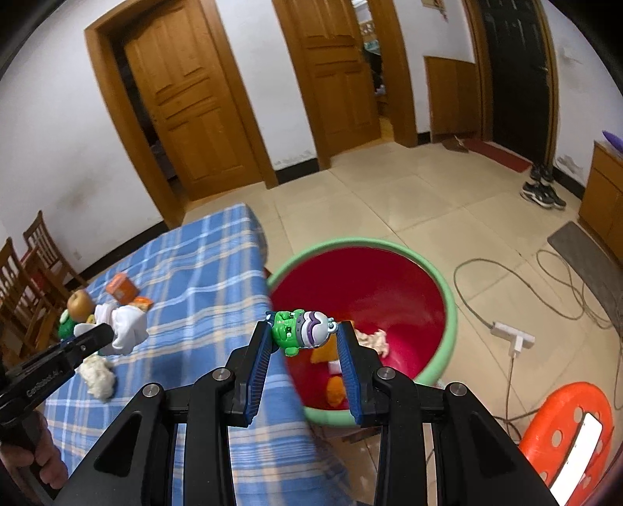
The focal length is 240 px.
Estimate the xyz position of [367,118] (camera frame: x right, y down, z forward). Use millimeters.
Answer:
(612, -1463, 2003)

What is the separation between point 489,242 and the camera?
912mm

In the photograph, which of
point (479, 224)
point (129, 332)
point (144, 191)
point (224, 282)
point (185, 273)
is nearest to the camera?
point (129, 332)

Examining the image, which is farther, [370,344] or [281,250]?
[281,250]

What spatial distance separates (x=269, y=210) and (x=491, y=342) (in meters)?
1.450

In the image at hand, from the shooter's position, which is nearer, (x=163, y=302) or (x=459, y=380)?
(x=163, y=302)

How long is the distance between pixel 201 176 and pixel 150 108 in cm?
85.3

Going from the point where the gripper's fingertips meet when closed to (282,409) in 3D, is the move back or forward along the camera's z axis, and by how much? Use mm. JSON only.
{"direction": "forward", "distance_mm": 50}

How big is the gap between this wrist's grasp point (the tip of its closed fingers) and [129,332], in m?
0.157

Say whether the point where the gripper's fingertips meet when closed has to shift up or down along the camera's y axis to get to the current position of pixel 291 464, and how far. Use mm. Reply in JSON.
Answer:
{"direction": "down", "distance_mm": 119}

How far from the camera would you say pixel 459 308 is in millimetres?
749

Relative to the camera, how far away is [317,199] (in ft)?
5.030

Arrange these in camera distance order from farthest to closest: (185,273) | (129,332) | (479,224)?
(479,224), (185,273), (129,332)

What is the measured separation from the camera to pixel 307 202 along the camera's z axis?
1529mm

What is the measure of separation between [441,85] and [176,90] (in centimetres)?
228.5

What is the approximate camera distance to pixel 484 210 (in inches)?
42.20

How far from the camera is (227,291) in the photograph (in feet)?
0.991

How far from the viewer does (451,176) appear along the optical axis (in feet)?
4.543

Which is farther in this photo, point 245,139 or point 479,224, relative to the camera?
point 245,139

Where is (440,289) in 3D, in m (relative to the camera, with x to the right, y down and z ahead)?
(0.149, 0.026, 0.236)

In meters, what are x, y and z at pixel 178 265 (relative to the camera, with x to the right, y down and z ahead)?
(-0.220, -0.002, 0.374)

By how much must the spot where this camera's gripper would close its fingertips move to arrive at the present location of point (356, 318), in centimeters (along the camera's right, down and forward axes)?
(9.4, 6.2, 31.2)

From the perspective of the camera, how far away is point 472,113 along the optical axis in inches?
65.14

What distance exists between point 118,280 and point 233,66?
159.2 centimetres

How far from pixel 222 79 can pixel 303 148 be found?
869 mm

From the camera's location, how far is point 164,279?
1.175 ft

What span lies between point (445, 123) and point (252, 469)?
8.611ft
